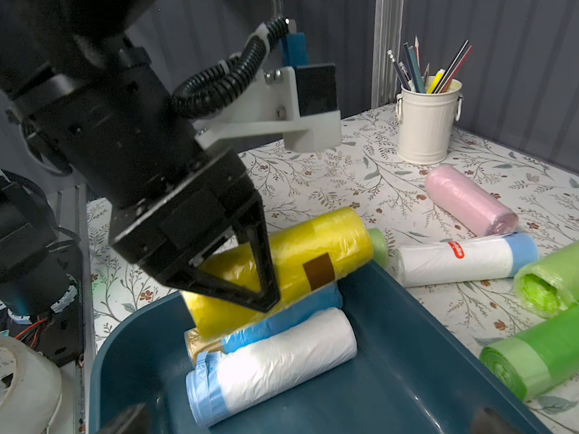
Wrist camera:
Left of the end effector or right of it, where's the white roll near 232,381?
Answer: left
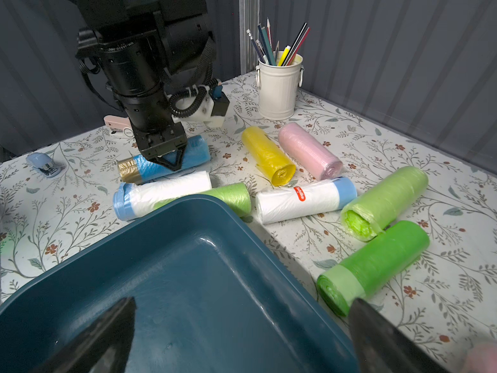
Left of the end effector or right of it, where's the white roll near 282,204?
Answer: right
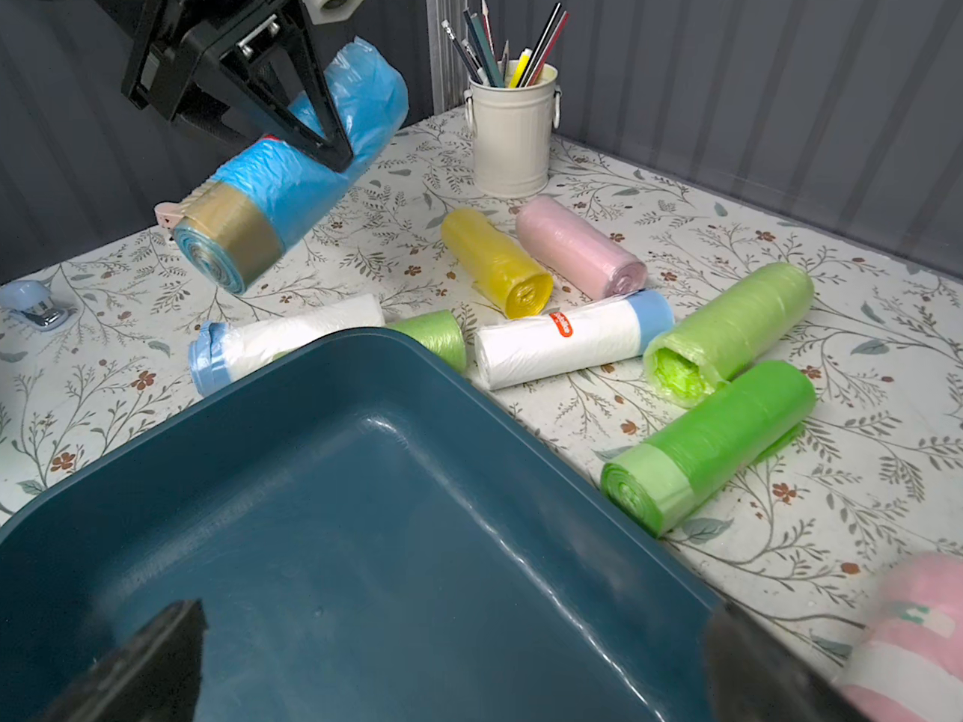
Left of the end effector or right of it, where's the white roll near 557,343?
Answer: right
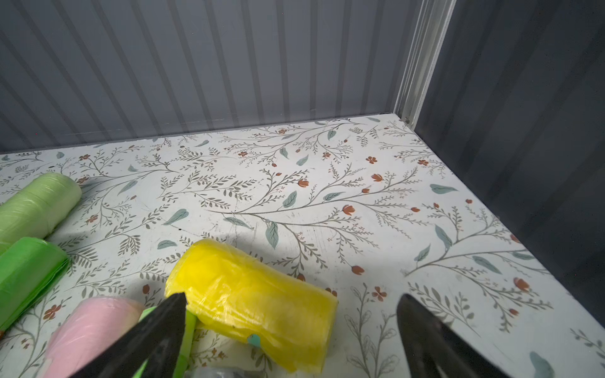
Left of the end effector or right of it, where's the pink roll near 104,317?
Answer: left
